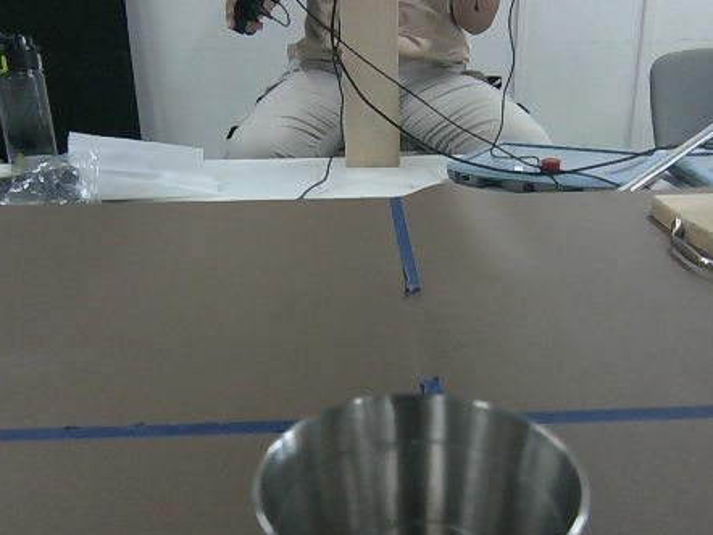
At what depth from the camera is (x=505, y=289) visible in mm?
484

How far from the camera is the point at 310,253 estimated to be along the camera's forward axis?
560 mm

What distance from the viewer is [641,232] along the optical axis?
0.58 m

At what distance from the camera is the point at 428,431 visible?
0.414ft

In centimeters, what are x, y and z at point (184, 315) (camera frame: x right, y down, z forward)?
(-10.4, 2.9, 46.0)

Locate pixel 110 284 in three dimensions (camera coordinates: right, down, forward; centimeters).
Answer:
(-16.5, 1.2, 51.1)

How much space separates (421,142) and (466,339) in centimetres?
125.2

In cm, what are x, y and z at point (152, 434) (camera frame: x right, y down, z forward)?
(-9.0, 7.4, 33.4)

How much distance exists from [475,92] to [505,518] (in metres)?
1.53

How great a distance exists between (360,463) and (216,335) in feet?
1.02

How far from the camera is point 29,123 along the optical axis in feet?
3.69

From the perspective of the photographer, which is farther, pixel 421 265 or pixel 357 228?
pixel 357 228

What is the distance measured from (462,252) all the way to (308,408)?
24.1 centimetres

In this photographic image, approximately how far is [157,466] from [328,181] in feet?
3.07

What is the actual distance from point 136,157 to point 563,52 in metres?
1.85

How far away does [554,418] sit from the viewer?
1.098ft

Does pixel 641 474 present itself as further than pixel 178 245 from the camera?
No

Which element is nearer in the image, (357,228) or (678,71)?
(357,228)

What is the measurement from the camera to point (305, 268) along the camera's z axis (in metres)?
0.53

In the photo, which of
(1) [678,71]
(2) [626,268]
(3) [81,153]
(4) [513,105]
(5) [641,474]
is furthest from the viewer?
(1) [678,71]

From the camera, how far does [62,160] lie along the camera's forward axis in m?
1.00

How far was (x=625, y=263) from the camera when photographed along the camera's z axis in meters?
0.52

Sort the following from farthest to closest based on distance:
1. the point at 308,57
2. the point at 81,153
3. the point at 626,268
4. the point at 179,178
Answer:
the point at 308,57 > the point at 179,178 > the point at 81,153 > the point at 626,268
